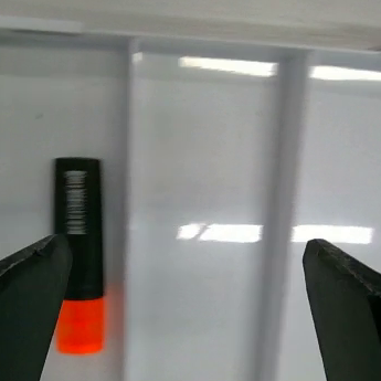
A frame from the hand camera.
Prompt: remaining TCP advance to the tray at 286,150? Use cm. Leave out the unit.
Response: 9.5

Prompt: Tell me whether the tray at 286,150 is left or right of the end effector.
Response: right

